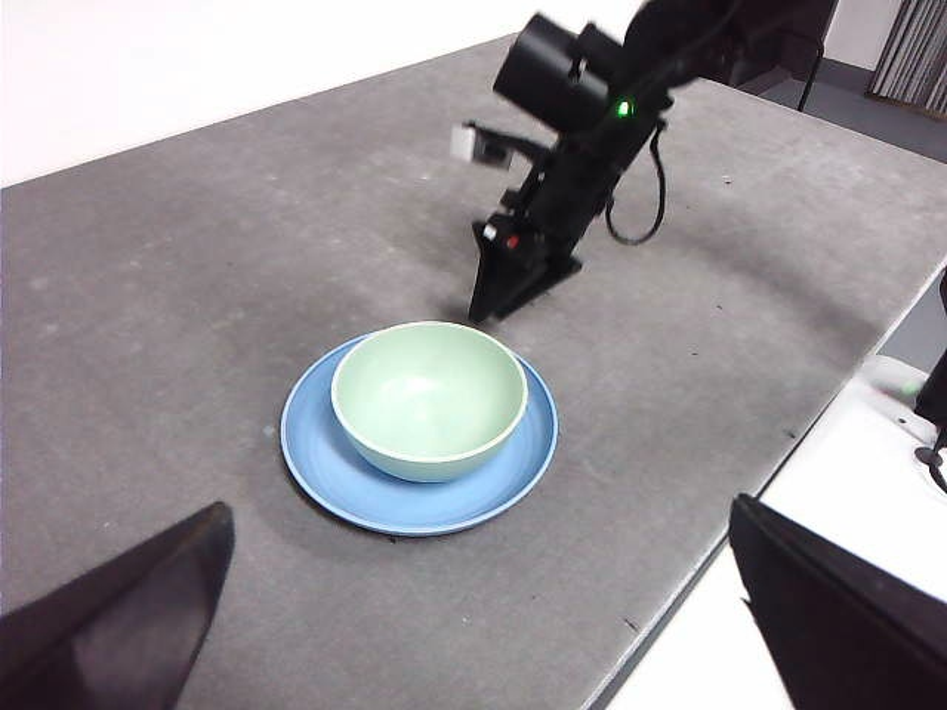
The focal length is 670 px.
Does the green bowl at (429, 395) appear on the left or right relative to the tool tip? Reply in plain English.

It's left for the green bowl.

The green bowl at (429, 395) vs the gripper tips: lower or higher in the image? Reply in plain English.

In the image, the green bowl at (429, 395) appears higher than the gripper tips.

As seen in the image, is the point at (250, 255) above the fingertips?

Yes.

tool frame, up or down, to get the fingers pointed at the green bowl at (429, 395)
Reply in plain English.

Move the gripper down.

